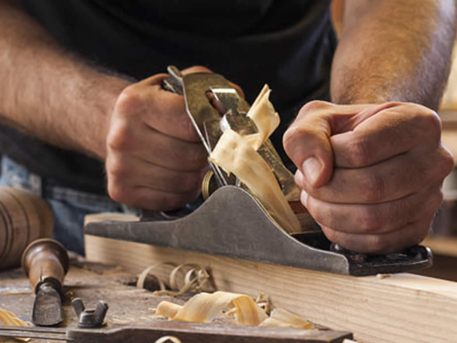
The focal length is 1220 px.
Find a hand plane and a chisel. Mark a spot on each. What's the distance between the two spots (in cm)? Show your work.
Hand plane: at (240, 207), depth ≈ 81.8 cm
Chisel: at (46, 279), depth ≈ 81.8 cm
Offset across the image ≈ 13.9 cm
Depth offset = 81.8 - 81.8 = 0.0 cm
Distance = sqrt(offset across the image^2 + depth offset^2) = sqrt(13.9^2 + 0.0^2) = 13.9 cm
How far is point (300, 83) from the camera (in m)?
1.173
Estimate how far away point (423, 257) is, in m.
0.777
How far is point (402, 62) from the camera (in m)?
0.973
